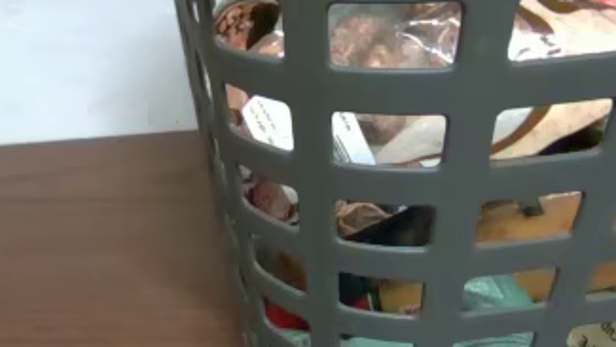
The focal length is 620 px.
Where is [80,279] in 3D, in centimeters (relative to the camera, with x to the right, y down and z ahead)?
(-15.3, 7.1, 39.5)

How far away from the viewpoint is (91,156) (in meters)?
0.57

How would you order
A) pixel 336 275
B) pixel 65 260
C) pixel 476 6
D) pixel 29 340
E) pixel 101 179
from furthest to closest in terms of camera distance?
pixel 101 179 → pixel 65 260 → pixel 29 340 → pixel 336 275 → pixel 476 6

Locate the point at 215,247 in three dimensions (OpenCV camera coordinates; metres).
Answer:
(-0.067, 0.052, 0.431)

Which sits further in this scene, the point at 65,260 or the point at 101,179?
the point at 101,179

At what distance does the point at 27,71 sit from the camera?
1.881 feet

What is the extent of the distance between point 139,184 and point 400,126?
324 millimetres

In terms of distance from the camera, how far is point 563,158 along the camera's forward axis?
143 millimetres

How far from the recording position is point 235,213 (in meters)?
0.17

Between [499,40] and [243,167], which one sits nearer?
[499,40]

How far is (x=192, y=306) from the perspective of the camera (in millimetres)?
373

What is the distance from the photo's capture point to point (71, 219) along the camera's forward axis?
465 millimetres

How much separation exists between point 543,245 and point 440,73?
0.06m

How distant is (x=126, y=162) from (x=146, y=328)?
0.24m

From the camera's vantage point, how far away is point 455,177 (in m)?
0.14

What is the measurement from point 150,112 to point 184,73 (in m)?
0.05

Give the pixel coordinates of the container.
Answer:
[308,258]

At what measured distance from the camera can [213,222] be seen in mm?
460
